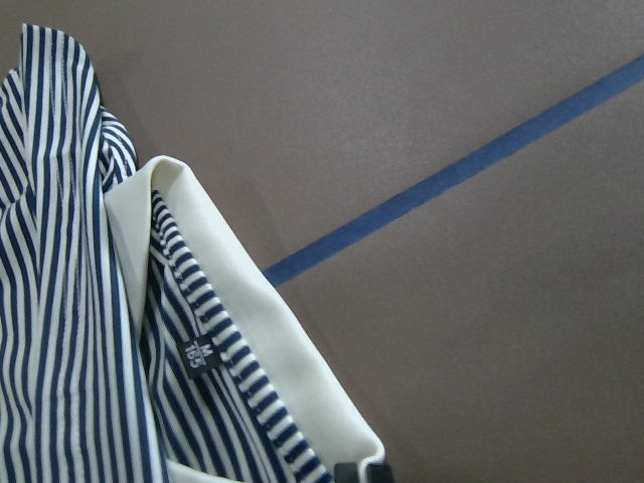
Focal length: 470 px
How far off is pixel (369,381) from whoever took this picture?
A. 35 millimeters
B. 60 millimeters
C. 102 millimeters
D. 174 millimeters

D

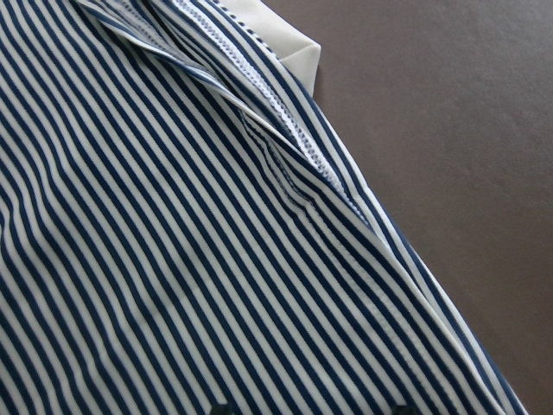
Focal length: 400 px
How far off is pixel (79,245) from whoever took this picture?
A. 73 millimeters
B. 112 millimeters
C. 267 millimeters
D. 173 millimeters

D

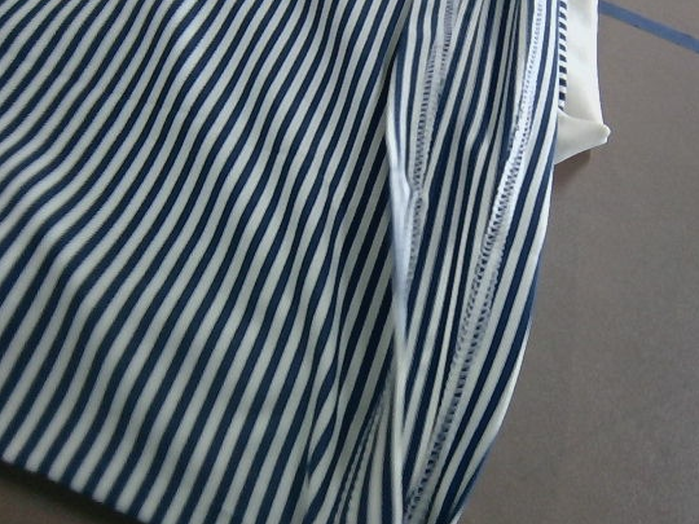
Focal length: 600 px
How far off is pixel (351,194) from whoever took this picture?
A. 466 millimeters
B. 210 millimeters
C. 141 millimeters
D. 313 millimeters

B

